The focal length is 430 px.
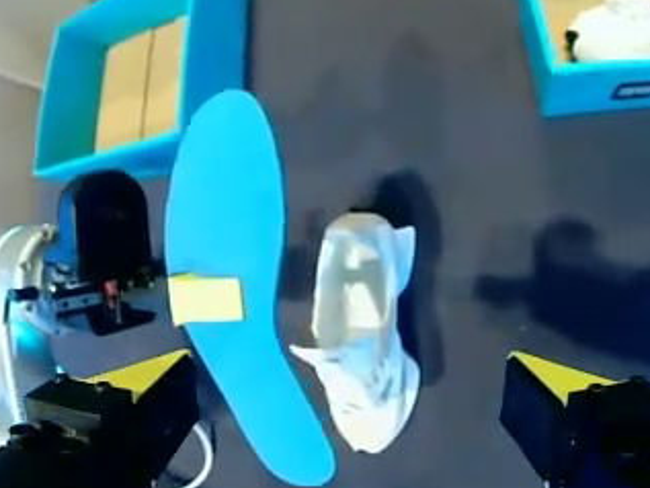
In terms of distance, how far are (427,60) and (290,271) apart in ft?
1.09

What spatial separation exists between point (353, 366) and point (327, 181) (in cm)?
25.5

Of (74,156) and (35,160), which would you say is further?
(74,156)

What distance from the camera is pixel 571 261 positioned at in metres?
0.44

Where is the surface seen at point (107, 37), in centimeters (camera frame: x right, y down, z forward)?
(-43.9, -39.4, 70.7)

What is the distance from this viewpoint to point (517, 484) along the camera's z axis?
44.7cm

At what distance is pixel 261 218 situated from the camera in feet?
0.74

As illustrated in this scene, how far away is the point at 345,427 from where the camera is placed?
18.71 inches

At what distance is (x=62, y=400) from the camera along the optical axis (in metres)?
0.07

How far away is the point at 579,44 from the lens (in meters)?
0.38

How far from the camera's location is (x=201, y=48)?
51.4 cm

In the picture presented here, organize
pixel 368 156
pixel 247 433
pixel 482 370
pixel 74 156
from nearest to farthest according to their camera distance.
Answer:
pixel 247 433, pixel 482 370, pixel 368 156, pixel 74 156

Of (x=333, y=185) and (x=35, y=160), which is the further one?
(x=35, y=160)

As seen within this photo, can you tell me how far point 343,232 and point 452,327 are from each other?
7.29 inches

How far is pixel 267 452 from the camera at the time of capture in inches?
10.69

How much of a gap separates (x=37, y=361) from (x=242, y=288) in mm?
264

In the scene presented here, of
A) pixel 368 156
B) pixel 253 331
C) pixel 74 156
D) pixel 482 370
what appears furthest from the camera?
pixel 74 156

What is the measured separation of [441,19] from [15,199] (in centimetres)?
192.4

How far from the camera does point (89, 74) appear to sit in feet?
2.35

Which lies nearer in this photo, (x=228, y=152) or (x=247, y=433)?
(x=228, y=152)

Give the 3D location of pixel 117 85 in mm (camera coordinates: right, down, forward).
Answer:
(-408, -297, 730)

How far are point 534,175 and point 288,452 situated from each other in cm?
39.4

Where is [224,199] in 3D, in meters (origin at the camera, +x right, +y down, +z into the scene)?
(-0.056, -0.024, 0.237)
